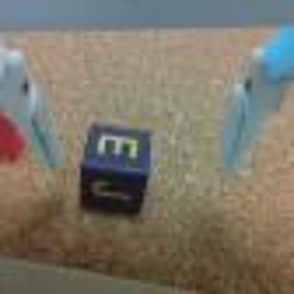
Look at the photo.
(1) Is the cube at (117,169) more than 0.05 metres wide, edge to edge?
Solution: no
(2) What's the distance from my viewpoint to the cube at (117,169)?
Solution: around 0.186 metres
